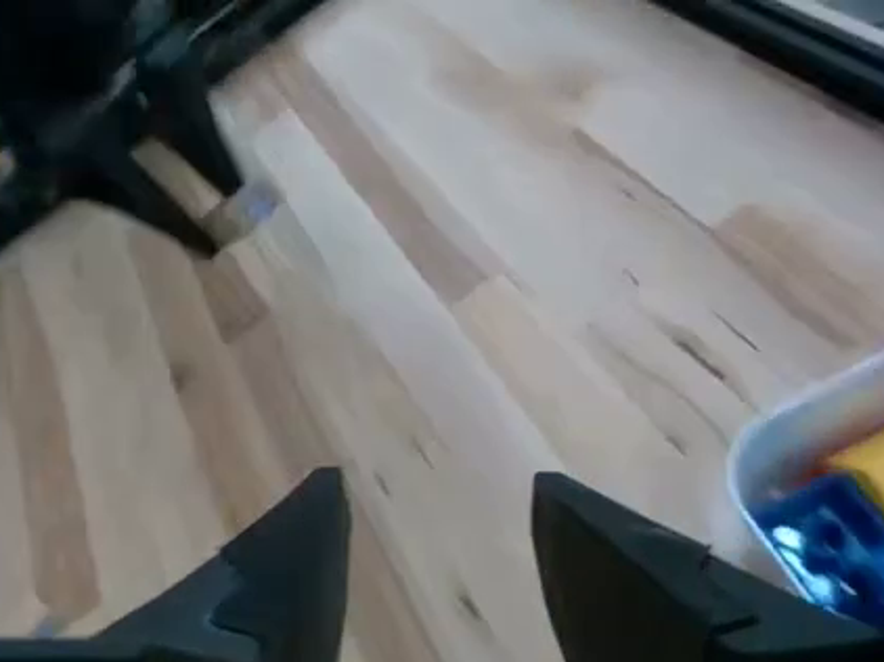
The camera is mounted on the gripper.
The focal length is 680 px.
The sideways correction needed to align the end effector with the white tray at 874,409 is 0.157 m right.
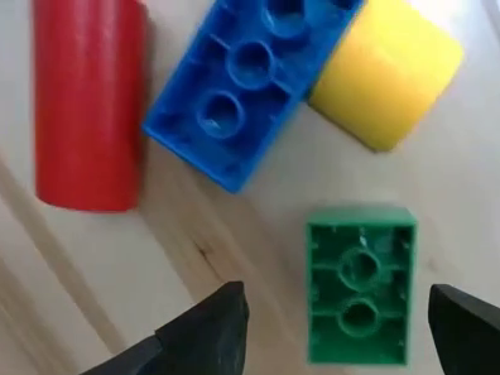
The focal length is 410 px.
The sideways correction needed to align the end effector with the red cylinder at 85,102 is 0.068 m left.
